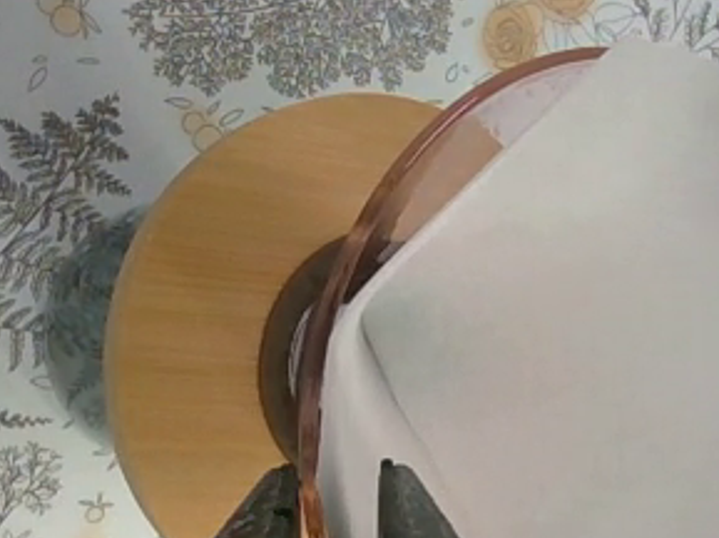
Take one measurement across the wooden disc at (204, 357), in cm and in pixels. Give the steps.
Actual size ≈ 9.2 cm
Edge pixels: (140, 503), (320, 98)
Size in pixels = √((320 − 140)² + (503 − 98)²) = 443 px
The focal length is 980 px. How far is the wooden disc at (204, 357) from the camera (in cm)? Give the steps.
Distance from the camera = focal length × actual size ÷ size in pixels = 980 × 9.2 ÷ 443 = 20.4 cm
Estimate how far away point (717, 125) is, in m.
0.158
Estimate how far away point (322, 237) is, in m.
0.209
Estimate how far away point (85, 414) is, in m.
0.330
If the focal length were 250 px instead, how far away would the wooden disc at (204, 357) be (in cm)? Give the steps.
Distance from the camera = focal length × actual size ÷ size in pixels = 250 × 9.2 ÷ 443 = 5.2 cm
